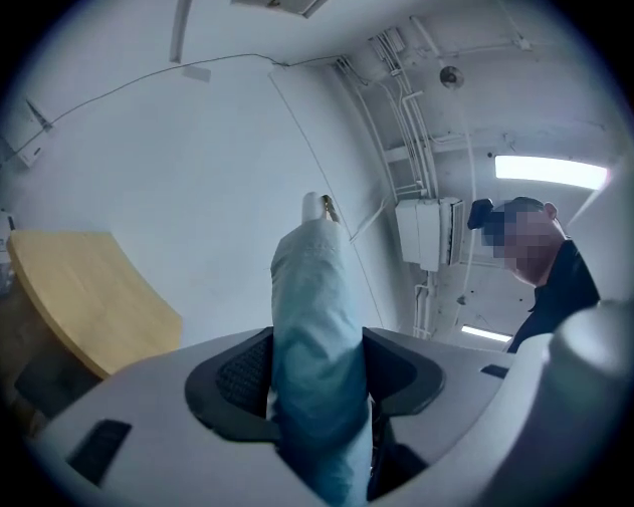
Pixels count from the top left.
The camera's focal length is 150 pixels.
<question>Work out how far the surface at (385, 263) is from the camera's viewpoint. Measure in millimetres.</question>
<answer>2037</answer>
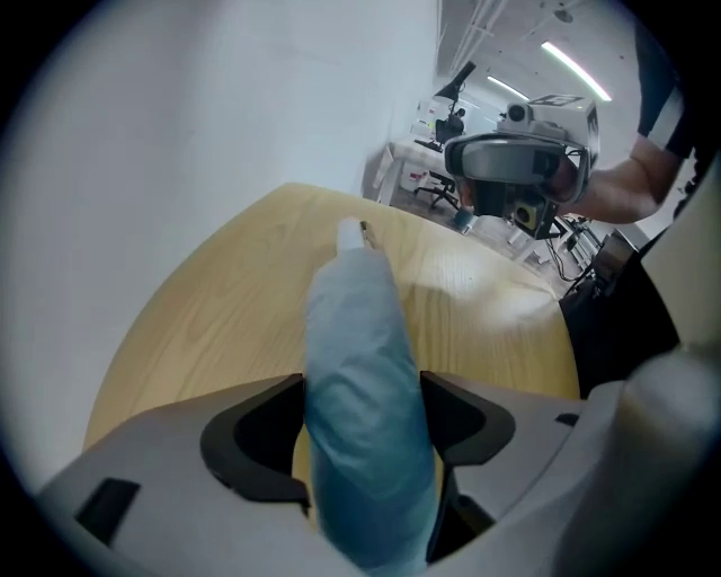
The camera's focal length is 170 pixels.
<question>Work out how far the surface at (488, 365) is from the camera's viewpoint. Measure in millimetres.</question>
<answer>138</answer>
